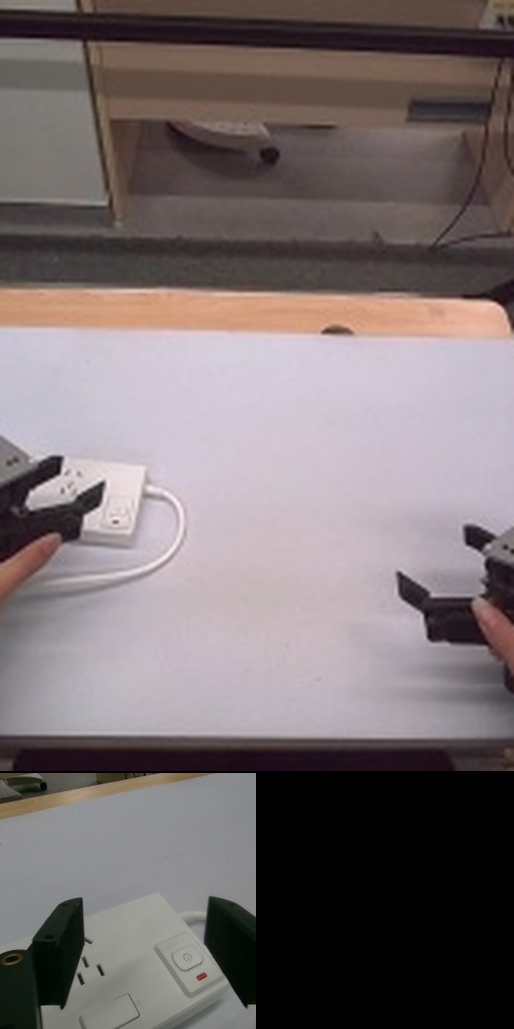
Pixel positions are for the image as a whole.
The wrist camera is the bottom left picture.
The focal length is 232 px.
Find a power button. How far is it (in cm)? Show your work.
Location: (185, 960)
Opposite edges: (184, 949), (192, 968)
Apparent span = √((192 - 184)² + (968 - 949)²) = 21 px
Actual span ≈ 1.3 cm
Depth = focal length × actual span / apparent span = 232 × 1.3 / 21 = 14.4 cm
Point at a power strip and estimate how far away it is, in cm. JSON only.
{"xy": [129, 937], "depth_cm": 15.6}
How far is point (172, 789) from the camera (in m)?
0.39
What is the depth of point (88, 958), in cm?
14.4
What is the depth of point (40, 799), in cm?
38.7
